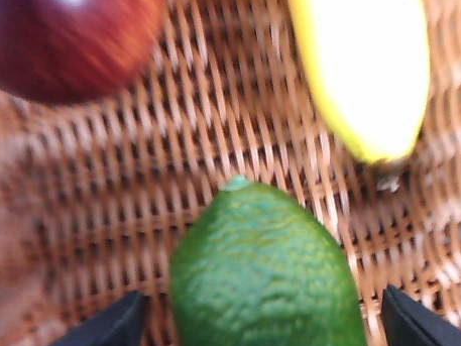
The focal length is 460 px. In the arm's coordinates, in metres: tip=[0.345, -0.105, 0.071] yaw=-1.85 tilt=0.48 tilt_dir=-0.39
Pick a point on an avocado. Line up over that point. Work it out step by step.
Avocado: at (267, 323)
Where the gripper would land: (268, 301)
Gap right in the image ≈ -0.001 m
Gap up in the image ≈ -0.002 m
Image right, in the arm's axes = (cos(yaw), sin(yaw)) = (cos(-1.85), sin(-1.85)) = (-0.276, -0.961)
Image up, in the arm's axes = (-sin(yaw), cos(yaw)) = (0.961, -0.276)
Move = gap right × image right + gap up × image up = -0.001 × (-0.276, -0.961) + (-0.002) × (0.961, -0.276) = (-0.002, 0.002) m
Goal = tip + move = (0.345, -0.105) + (-0.002, 0.002) = (0.343, -0.103) m
Distance to move = √((-0.002)² + 0.002²) = 0.003 m
Lined up before the move (within 0.02 m)? 0.003 < 0.02, so yes
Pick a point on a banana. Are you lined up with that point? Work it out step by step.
Banana: at (358, 39)
Where the gripper would land: (268, 301)
Gap right in the image ≈ 0.027 m
Gap up in the image ≈ 0.073 m
Image right, in the arm's axes = (cos(yaw), sin(yaw)) = (cos(-1.85), sin(-1.85)) = (-0.276, -0.961)
Image up, in the arm's axes = (-sin(yaw), cos(yaw)) = (0.961, -0.276)
Move = gap right × image right + gap up × image up = 0.027 × (-0.276, -0.961) + 0.073 × (0.961, -0.276) = (0.063, -0.046) m
Goal = tip + move = (0.345, -0.105) + (0.063, -0.046) = (0.408, -0.151) m
Distance to move = √(0.063² + (-0.046)²) = 0.078 m
Lined up (within 0.02 m)? 0.078 ≥ 0.02, so no
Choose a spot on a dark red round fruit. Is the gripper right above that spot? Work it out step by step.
Dark red round fruit: at (46, 19)
Where the gripper would land: (268, 301)
Gap right in the image ≈ -0.053 m
Gap up in the image ≈ 0.068 m
Image right, in the arm's axes = (cos(yaw), sin(yaw)) = (cos(-1.85), sin(-1.85)) = (-0.276, -0.961)
Image up, in the arm's axes = (-sin(yaw), cos(yaw)) = (0.961, -0.276)
Move = gap right × image right + gap up × image up = -0.053 × (-0.276, -0.961) + 0.068 × (0.961, -0.276) = (0.080, 0.032) m
Goal = tip + move = (0.345, -0.105) + (0.080, 0.032) = (0.425, -0.073) m
Distance to move = √(0.080² + 0.032²) = 0.086 m
Lined up (within 0.02 m)? 0.086 ≥ 0.02, so no
